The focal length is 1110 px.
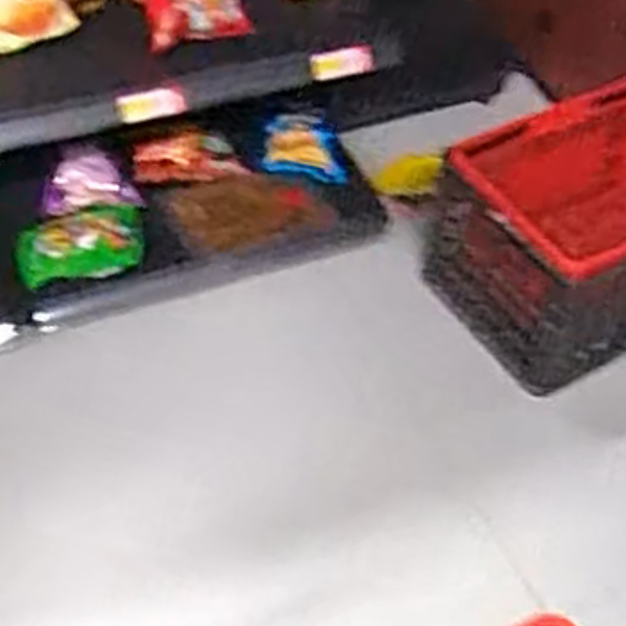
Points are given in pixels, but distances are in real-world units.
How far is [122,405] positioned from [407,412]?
19.00 inches

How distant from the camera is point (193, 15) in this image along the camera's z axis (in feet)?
5.67

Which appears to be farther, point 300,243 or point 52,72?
point 300,243

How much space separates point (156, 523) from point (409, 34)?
2.931 feet

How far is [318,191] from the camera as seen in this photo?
1981mm

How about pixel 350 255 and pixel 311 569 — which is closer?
pixel 311 569

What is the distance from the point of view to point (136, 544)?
175.9cm

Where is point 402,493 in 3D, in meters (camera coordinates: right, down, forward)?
(0.148, 0.298, 1.824)

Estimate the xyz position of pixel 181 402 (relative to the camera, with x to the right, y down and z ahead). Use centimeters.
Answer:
(-22.5, 15.2, 189.2)

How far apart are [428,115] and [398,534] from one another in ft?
3.01

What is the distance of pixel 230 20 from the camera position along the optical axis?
68.55 inches

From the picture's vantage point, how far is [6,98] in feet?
5.66

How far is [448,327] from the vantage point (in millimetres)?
1912

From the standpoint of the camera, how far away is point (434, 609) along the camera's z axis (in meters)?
1.72

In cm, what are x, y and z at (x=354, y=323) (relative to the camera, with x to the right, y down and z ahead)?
(7.2, 1.9, 193.9)

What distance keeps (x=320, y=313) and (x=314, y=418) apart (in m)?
0.19

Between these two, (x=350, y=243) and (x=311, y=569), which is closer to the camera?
(x=311, y=569)

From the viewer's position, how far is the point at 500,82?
223.8cm

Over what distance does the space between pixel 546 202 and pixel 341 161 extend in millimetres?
405

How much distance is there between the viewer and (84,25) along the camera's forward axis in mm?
1735

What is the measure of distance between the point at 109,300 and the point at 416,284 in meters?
0.53
